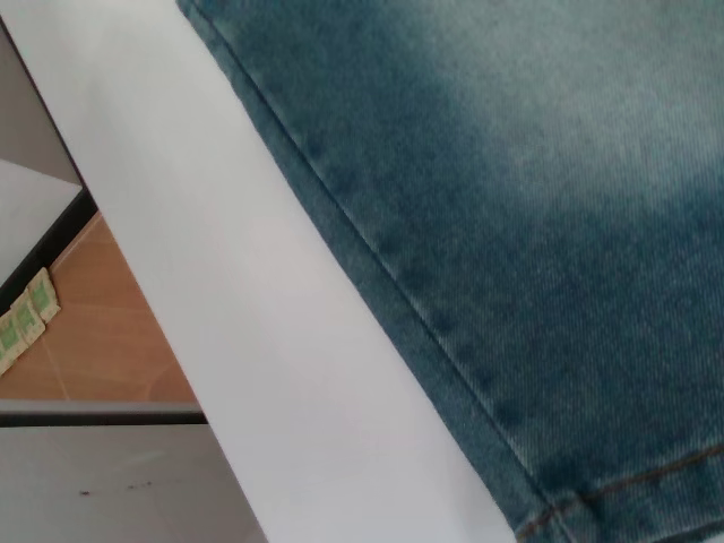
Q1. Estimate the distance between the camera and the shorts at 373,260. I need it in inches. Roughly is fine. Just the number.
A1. 9

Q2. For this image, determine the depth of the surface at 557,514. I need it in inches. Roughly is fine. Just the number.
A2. 8

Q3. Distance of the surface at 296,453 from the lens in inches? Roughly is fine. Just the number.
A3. 10

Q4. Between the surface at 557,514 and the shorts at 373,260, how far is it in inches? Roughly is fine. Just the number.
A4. 4

